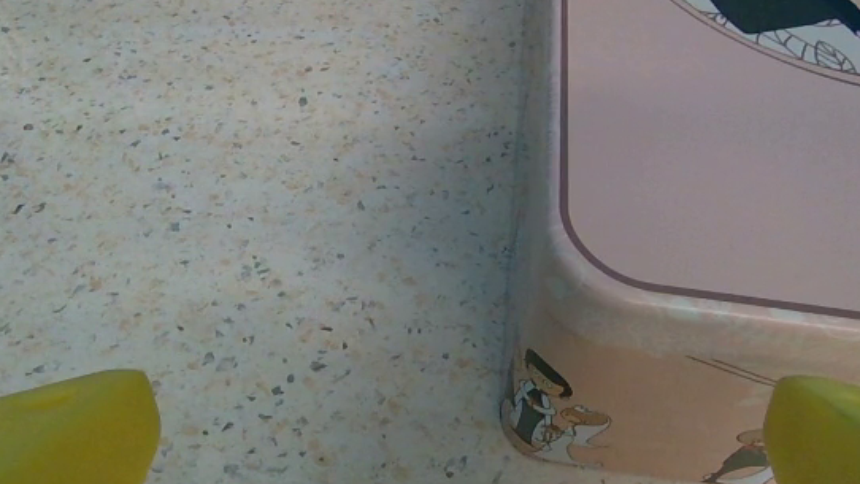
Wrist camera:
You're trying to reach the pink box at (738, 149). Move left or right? Right
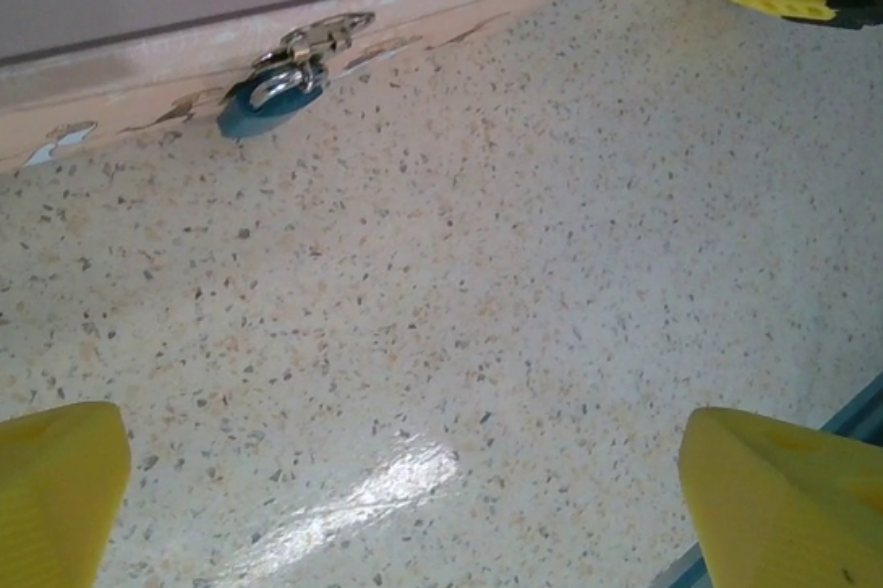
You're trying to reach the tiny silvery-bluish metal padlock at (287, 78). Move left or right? Left
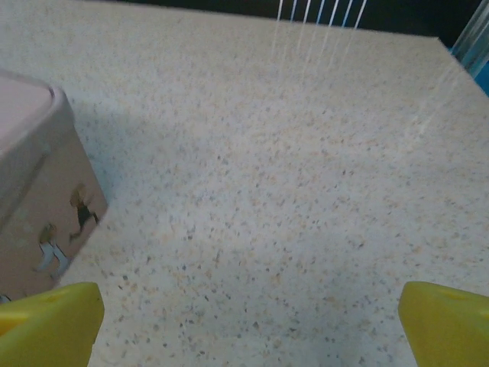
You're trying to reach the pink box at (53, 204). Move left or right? Left
